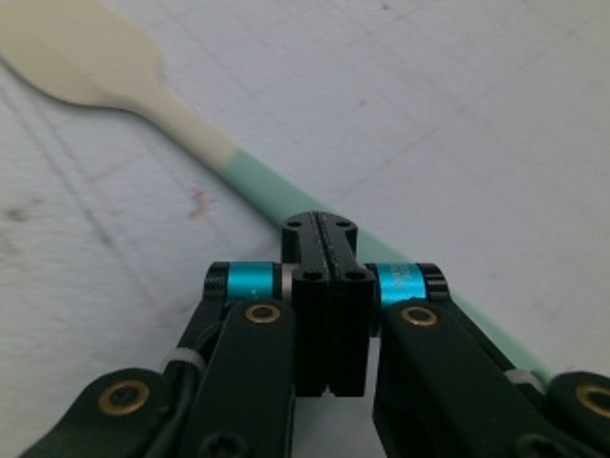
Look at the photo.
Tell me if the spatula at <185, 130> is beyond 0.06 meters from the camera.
Yep

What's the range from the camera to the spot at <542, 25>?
0.188 meters

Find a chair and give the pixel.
No chair in this image

